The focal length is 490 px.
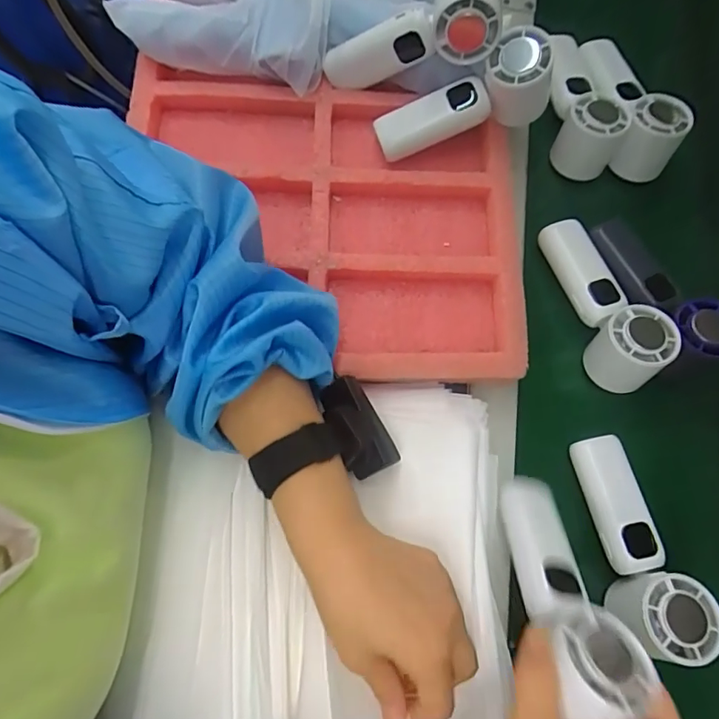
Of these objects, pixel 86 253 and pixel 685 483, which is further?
pixel 685 483

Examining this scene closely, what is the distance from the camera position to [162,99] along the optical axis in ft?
1.44

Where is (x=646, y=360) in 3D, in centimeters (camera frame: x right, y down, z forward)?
(21.7, 0.1, 36.3)

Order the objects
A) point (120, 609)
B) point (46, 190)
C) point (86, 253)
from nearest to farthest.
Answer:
point (46, 190) < point (86, 253) < point (120, 609)

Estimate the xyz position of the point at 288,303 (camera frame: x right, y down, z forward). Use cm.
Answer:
(-4.5, -3.6, 31.9)

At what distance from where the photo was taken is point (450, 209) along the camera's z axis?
44.0 centimetres

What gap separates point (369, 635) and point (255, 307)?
0.20 metres

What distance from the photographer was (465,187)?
428 mm

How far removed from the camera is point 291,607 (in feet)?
1.11

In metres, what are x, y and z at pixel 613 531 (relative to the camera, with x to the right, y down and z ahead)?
(0.188, 0.127, 0.355)

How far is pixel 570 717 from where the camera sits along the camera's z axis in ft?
0.80

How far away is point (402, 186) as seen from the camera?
0.43 metres

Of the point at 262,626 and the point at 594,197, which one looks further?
the point at 594,197

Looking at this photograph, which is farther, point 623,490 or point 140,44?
point 140,44

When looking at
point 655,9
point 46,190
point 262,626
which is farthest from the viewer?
point 655,9

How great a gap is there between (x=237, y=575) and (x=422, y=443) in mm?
159

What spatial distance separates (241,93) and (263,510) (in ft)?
1.18

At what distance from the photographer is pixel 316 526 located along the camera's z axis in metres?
0.30

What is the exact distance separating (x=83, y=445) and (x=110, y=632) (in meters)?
0.10

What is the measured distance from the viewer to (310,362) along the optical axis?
0.32m

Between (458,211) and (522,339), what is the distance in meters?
0.14

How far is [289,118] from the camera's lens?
0.45 m

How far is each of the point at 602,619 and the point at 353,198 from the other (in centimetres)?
35.9
